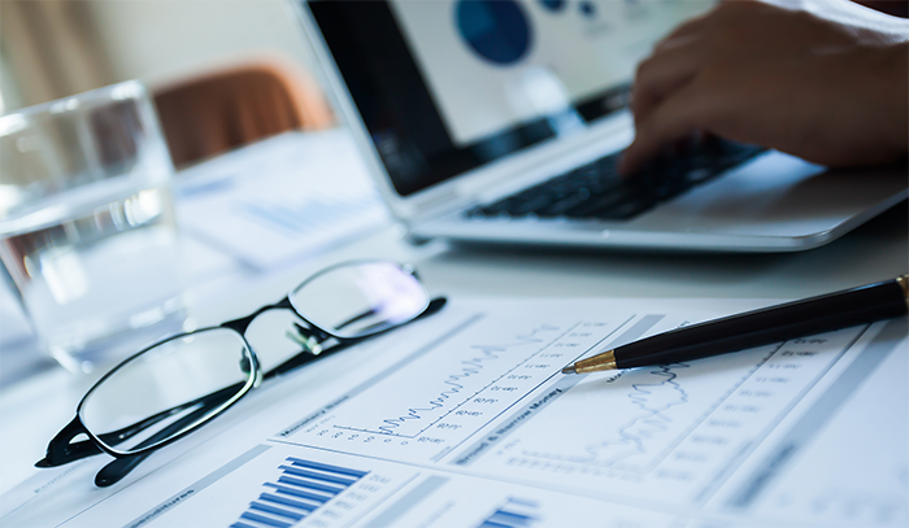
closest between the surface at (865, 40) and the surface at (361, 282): surface at (865, 40)
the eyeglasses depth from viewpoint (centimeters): 35.6
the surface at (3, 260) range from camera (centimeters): 38.0
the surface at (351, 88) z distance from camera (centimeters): 44.4
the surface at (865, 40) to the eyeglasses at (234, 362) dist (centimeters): 24.5
